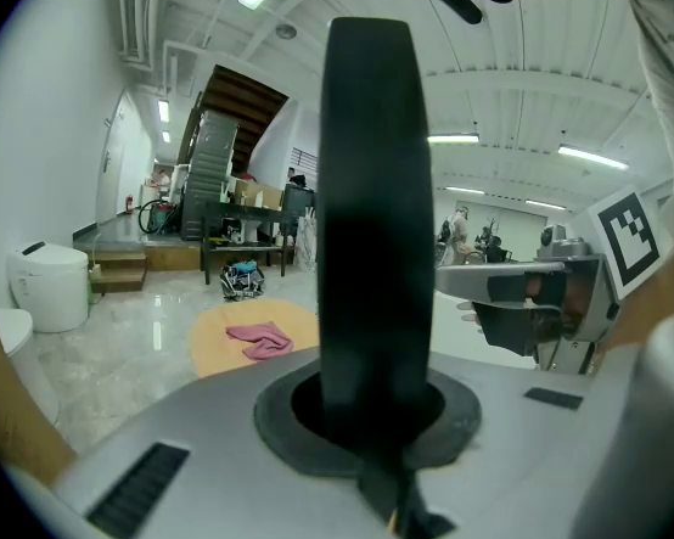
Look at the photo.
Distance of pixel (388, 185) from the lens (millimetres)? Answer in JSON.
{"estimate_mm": 42}
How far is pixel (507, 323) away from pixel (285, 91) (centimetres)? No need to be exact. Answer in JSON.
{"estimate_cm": 333}
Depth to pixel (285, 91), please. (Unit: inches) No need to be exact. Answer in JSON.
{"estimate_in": 77}
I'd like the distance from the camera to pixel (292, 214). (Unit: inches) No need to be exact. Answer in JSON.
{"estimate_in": 117}
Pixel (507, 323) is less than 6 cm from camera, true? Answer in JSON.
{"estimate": false}
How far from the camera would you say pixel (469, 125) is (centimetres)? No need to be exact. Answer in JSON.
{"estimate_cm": 197}
